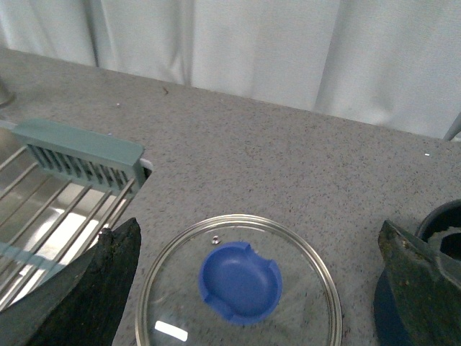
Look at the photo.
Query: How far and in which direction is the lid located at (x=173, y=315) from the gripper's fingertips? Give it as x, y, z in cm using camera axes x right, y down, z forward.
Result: [-5.7, 9.6, 13.7]
